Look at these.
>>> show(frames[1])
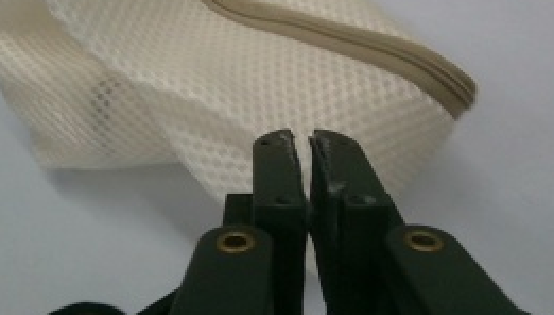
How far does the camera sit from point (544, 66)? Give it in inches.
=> 8.7 in
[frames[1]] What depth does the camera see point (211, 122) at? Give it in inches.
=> 6.0 in
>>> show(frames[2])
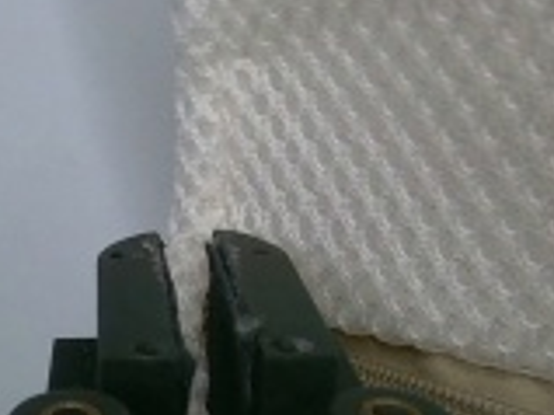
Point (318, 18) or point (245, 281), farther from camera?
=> point (318, 18)
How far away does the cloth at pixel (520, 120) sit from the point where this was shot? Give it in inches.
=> 4.7 in
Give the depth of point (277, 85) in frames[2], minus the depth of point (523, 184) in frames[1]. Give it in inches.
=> -2.1 in
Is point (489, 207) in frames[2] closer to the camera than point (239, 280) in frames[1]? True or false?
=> false
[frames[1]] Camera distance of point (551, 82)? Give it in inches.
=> 8.5 in
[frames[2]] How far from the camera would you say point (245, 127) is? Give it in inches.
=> 5.7 in
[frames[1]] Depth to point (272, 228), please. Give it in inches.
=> 3.1 in
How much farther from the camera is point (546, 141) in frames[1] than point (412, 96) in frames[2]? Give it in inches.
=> 3.0 in
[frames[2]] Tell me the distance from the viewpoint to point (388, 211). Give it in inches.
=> 5.2 in
